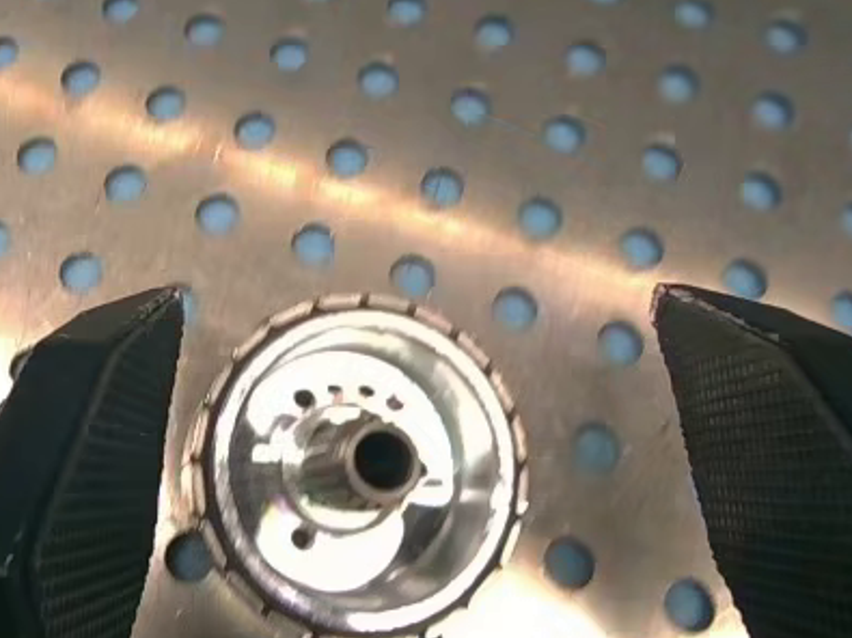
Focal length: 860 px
What width must the gripper clear to close on the shiny round metal roller (cm)? Number only.
Answer: 4.4
Estimate the camera's range to the perforated steel tray. Report lengths in cm. Number only.
Answer: 15.1
I need the actual distance from the shiny round metal roller to the perforated steel tray, not the on-screen one. Report lengths in cm. Number only.
Answer: 8.3
